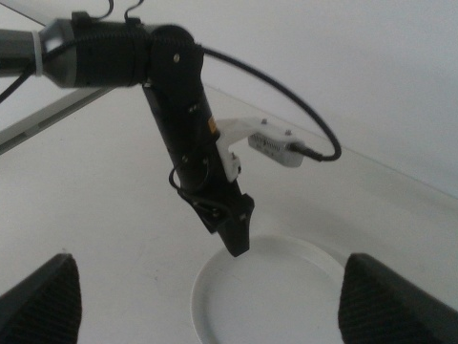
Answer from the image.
Tell me whether the bowl at (283,296) sits left of the fingers. Write 1 for yes and 0 for no. -> 0
If we only count the gripper's forward direction, how far is the bowl at (283,296) from the fingertips? In cm, please. No need to be exact. Say it as you would aloud. -> Thirty-two centimetres
To get the bowl at (283,296) straight ahead of the gripper, up or down in its camera view? -> Down
